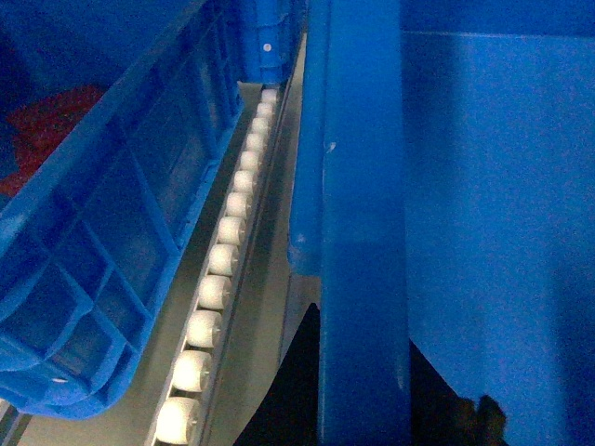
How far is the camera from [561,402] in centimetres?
20.6

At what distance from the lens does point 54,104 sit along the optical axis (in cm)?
48.5

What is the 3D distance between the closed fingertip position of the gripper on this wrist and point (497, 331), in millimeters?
155

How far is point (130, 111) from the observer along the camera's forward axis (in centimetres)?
24.5

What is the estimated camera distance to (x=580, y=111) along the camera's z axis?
0.257m

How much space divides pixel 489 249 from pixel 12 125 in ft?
1.812

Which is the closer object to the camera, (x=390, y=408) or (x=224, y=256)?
(x=390, y=408)

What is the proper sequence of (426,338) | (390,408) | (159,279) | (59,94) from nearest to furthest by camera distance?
1. (390,408)
2. (426,338)
3. (159,279)
4. (59,94)

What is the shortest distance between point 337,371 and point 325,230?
0.024m

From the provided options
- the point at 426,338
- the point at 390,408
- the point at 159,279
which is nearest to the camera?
the point at 390,408

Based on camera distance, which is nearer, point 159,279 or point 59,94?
point 159,279

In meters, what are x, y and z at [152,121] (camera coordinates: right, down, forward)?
(-0.115, -0.082, 0.278)

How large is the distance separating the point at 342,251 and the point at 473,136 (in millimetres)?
221

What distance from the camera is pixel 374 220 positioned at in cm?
6.7

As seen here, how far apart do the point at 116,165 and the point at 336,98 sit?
8.13 inches

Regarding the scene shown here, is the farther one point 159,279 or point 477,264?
point 159,279

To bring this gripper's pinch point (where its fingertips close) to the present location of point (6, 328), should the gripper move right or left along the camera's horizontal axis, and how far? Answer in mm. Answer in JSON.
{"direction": "left", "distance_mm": 143}

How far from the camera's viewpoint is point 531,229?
0.231 m

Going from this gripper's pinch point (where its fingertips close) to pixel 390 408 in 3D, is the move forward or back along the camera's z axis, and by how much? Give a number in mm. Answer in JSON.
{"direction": "back", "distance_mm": 38}

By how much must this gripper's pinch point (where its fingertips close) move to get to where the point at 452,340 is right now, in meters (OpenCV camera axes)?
(0.074, 0.040, 0.115)

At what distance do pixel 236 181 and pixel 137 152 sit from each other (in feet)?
0.541

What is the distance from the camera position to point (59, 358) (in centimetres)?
21.0

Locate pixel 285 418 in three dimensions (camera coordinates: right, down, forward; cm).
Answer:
(-0.3, 3.1, 6.2)

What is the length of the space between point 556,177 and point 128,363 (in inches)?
12.46

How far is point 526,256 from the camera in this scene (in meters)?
0.226

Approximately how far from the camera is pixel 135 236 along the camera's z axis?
10.77 inches

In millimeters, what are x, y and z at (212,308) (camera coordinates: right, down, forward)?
(-83, 67, 330)
